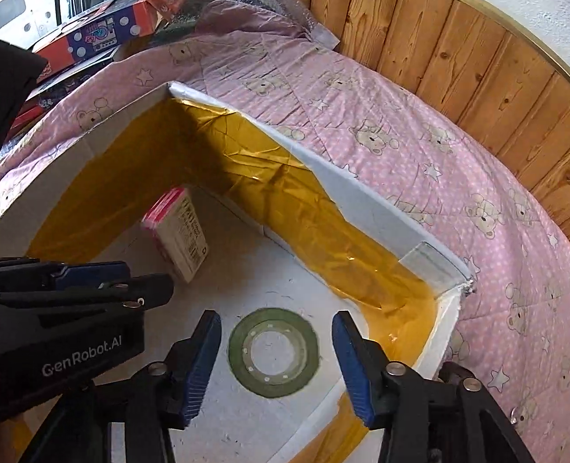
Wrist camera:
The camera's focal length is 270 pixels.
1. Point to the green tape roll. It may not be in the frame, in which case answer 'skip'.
(x=273, y=351)
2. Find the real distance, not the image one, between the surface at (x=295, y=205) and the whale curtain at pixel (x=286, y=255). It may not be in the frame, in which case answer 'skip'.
skip
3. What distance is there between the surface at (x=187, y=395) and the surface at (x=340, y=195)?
About 11.5 centimeters
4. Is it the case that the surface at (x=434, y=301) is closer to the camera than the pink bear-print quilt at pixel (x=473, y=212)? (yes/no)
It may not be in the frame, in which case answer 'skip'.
Yes
